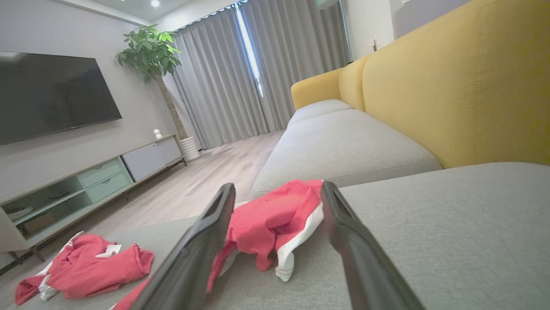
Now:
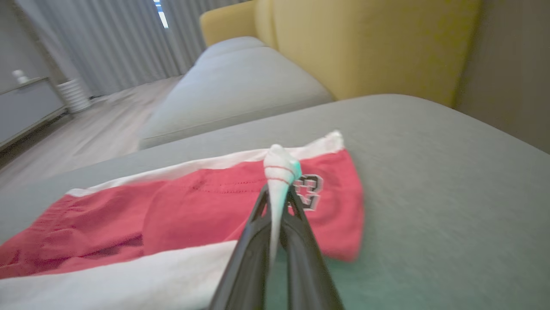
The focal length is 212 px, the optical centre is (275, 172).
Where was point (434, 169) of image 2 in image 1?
out of view
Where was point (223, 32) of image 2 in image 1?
[309, 98]
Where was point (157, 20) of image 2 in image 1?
[256, 91]
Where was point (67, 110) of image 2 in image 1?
[182, 159]
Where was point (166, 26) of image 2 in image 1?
[262, 96]
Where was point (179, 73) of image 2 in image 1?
[268, 131]
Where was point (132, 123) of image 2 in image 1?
[231, 172]
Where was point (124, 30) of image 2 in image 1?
[231, 100]
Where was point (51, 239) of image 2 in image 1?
hidden
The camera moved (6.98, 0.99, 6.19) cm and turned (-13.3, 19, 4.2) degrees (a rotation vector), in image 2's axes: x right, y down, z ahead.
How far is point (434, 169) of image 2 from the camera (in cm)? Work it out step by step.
Match in image 1: out of view, so can't triangulate
Depth by eye ≈ 20.8 cm
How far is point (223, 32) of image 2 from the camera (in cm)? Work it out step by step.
Match in image 1: (309, 98)
Lens distortion: small
Corrected for the turn = (309, 98) rotated by (13.3, -19, -4.2) degrees = (229, 36)
Shift in x = 229 − 223 = 6 px, too small to triangulate
Depth by eye ≈ 227.6 cm
